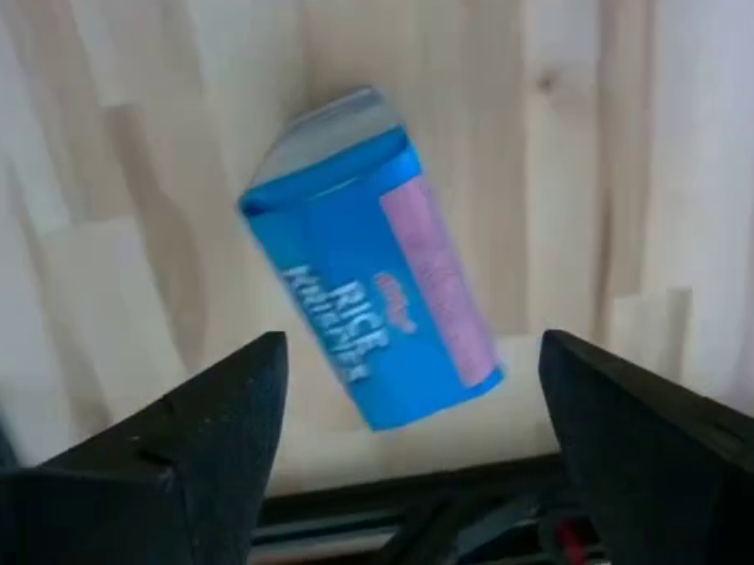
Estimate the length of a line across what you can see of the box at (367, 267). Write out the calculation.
Actual span ≈ 3.9 cm
Edge pixels: (294, 304), (445, 229)
Span in pixels = sqrt((445 - 294)^2 + (304 - 229)^2) = 169 px
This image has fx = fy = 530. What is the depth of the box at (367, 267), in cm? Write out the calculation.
Distance from the camera = focal length * actual span / span in pixels = 530 * 3.9 / 169 = 12.2 cm
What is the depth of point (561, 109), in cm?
23.2
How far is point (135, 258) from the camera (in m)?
0.246
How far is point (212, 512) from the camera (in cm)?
6.9
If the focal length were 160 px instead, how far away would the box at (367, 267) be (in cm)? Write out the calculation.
Distance from the camera = focal length * actual span / span in pixels = 160 * 3.9 / 169 = 3.7 cm
